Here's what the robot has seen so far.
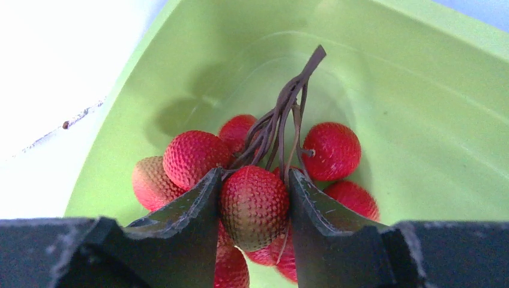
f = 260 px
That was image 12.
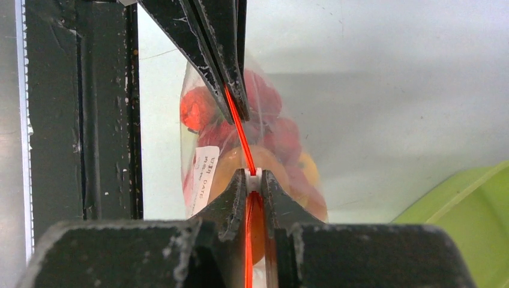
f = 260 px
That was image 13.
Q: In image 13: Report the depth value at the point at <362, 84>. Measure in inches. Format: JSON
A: {"value_in": 16.5}
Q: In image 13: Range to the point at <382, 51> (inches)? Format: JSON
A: {"value_in": 16.7}
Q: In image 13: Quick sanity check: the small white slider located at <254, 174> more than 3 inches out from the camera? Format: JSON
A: {"value": true}
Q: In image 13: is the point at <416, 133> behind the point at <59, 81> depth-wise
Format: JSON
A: {"value": true}
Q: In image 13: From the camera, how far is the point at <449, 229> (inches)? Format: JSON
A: {"value_in": 17.5}
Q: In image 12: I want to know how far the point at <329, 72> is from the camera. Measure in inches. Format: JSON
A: {"value_in": 7.3}
